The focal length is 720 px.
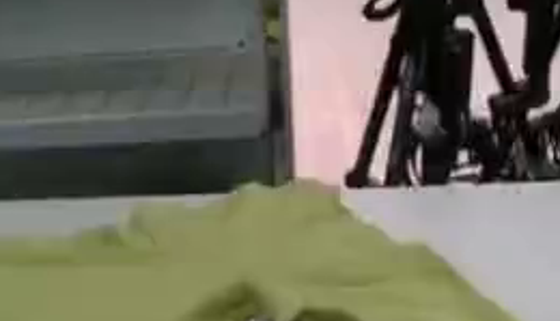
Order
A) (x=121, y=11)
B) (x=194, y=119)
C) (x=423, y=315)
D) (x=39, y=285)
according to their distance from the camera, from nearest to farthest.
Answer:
(x=423, y=315) → (x=39, y=285) → (x=194, y=119) → (x=121, y=11)

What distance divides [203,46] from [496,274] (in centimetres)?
96.2

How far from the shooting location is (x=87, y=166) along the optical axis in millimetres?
1332

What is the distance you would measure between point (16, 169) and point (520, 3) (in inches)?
36.38

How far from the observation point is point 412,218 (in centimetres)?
47.6

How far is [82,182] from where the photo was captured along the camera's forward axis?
1.339 m

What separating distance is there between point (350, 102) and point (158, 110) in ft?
1.580

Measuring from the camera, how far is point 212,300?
37.8 cm

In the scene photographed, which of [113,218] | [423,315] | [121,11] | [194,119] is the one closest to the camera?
[423,315]

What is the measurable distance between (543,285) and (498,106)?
0.714 metres

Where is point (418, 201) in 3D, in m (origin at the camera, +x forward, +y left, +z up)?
(0.502, -0.097, -0.029)

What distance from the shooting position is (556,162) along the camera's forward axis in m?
1.110

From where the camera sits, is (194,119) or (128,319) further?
(194,119)

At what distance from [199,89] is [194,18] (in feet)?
0.828

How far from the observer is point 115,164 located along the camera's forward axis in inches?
52.33

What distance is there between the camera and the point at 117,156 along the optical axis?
1.325 metres

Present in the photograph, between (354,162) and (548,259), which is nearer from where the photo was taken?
(548,259)

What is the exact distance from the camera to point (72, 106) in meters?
1.018

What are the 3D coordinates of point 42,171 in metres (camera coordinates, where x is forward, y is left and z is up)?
(1.335, 0.451, -0.021)

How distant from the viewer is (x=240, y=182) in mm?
1339

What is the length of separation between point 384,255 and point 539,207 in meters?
0.130

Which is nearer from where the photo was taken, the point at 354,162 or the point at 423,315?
the point at 423,315

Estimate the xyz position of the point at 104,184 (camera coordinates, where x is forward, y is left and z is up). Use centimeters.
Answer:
(134.1, 33.3, -4.6)
